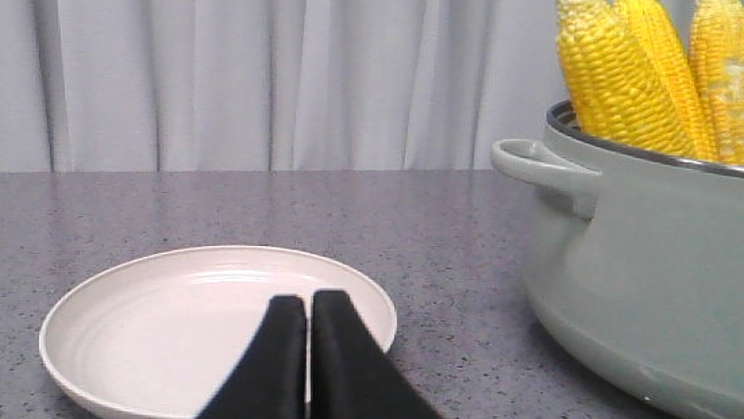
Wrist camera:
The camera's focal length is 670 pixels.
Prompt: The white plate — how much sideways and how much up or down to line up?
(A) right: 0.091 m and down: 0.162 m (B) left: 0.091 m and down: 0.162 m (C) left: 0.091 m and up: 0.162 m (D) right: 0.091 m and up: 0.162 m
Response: B

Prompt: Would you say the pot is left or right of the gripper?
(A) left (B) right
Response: B

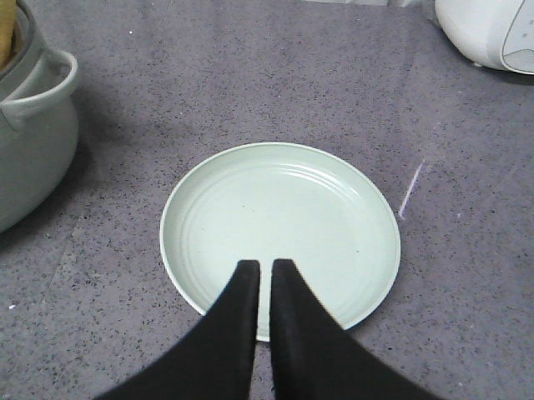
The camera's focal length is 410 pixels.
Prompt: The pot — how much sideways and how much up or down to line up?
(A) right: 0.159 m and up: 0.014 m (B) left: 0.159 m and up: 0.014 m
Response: B

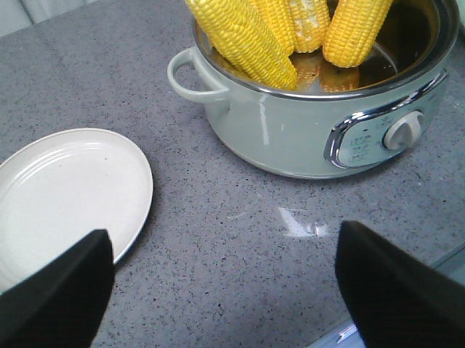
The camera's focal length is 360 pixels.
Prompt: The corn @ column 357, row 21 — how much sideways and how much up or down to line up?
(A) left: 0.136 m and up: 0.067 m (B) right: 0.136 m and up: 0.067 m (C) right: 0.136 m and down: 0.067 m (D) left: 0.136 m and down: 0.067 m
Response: B

